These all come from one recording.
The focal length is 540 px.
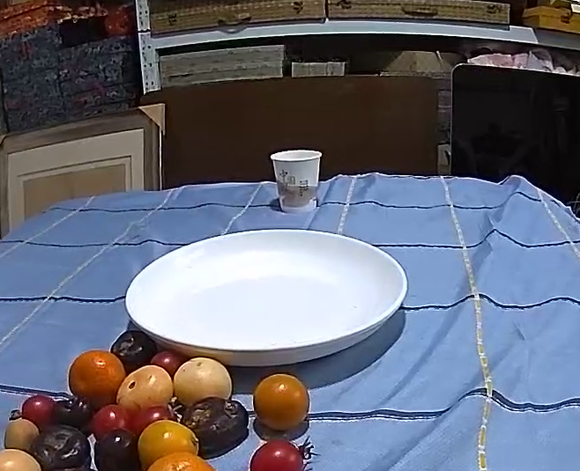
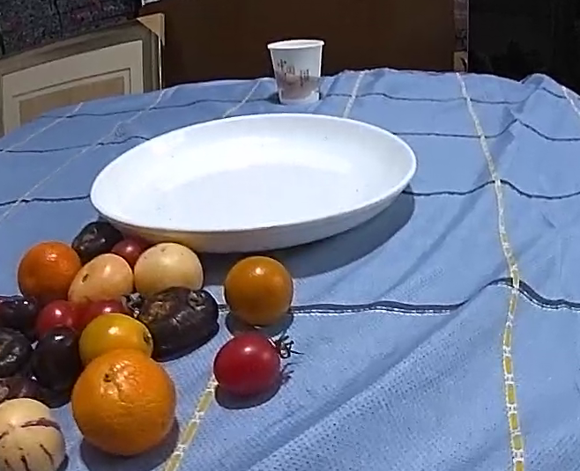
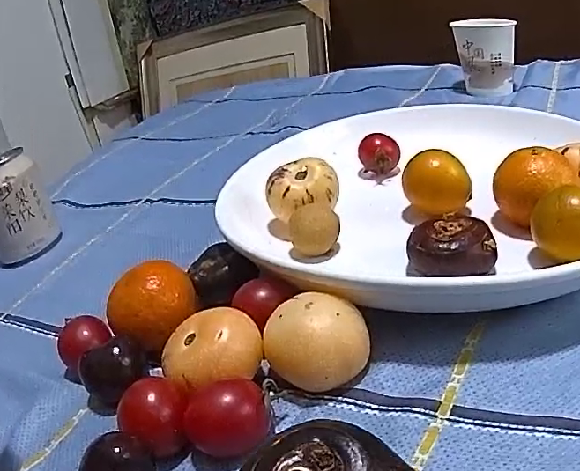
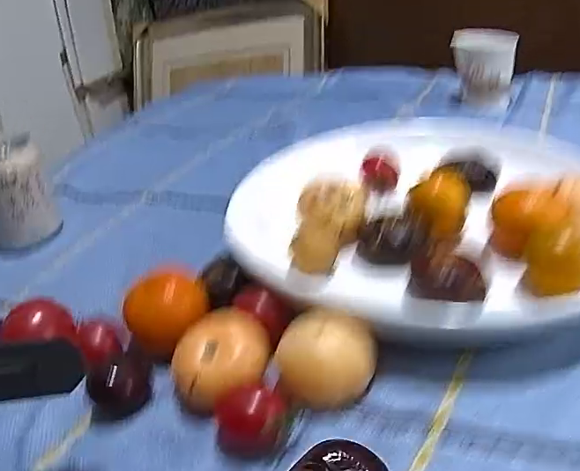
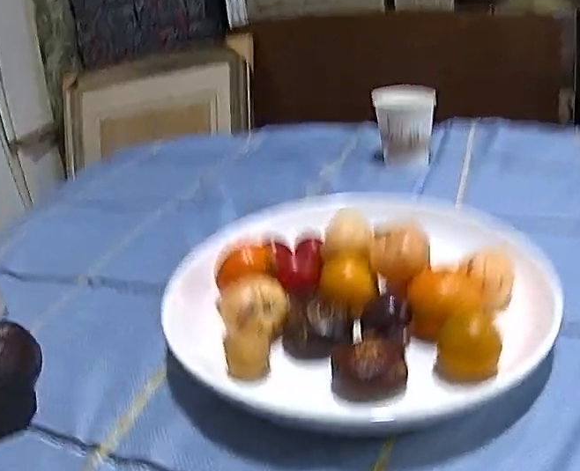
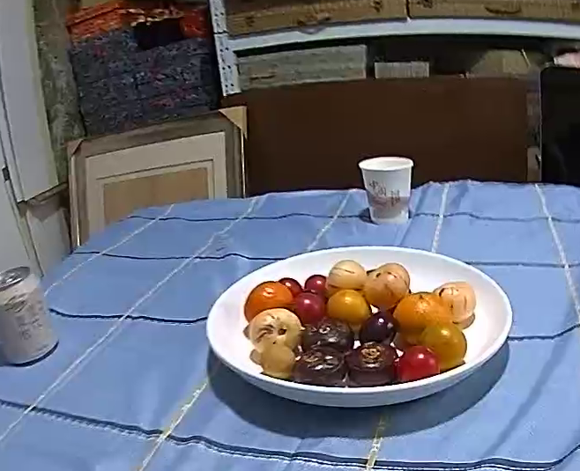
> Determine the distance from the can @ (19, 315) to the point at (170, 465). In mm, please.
260
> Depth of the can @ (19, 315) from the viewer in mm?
497
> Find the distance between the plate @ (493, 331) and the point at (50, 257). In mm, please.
1698
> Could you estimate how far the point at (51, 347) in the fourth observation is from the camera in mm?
154
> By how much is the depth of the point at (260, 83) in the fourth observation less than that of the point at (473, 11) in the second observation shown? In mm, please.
499
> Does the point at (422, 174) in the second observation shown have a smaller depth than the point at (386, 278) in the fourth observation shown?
No
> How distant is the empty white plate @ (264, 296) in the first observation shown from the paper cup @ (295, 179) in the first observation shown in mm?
293
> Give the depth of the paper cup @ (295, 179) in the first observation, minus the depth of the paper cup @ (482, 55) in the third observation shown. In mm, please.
245
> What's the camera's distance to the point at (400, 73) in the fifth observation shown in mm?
1378
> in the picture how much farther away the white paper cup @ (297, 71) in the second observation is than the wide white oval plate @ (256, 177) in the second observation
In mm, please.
222
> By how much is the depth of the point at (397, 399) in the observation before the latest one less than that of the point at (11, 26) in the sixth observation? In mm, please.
1274
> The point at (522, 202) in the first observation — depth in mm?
753
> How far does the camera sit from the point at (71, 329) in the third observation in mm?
255
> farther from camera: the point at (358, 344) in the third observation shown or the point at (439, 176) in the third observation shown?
point at (439, 176) in the third observation shown
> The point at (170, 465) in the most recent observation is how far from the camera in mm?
341
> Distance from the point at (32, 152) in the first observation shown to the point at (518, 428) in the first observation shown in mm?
1745
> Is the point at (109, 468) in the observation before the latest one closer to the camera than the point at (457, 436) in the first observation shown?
Yes
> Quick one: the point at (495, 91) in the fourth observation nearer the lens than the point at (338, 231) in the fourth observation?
No
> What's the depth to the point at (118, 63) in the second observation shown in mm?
1528
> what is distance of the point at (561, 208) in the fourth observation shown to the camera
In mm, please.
275
